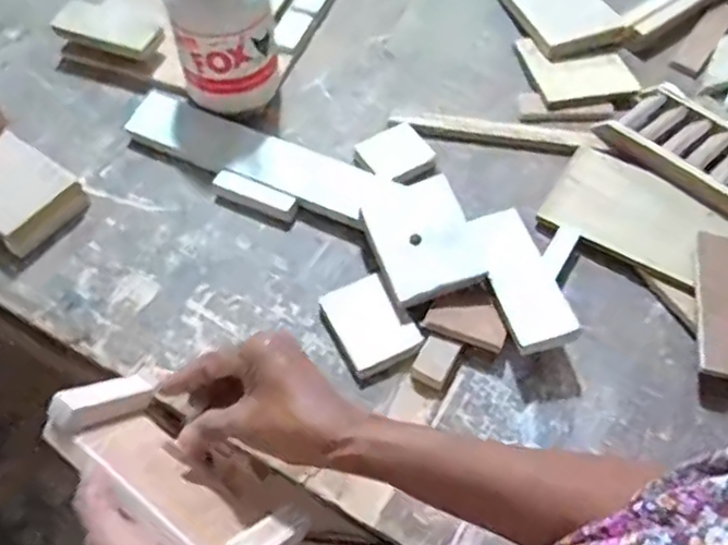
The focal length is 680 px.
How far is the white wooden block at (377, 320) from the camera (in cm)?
56.1
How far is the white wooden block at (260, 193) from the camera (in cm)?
62.3
